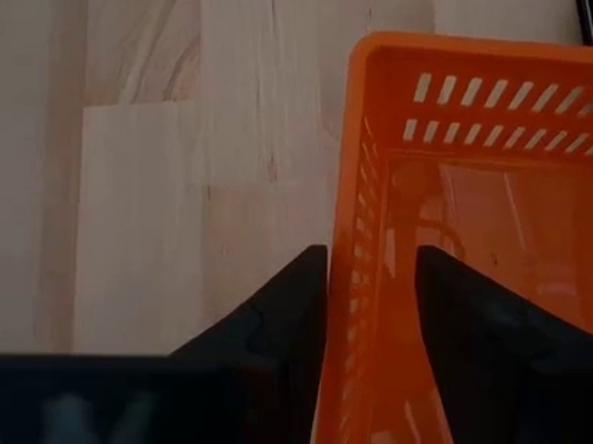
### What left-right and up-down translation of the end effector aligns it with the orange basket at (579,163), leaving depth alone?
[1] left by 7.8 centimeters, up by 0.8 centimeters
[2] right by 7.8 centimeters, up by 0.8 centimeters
2

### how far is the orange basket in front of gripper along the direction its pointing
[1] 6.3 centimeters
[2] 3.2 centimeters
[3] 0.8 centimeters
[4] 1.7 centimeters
1

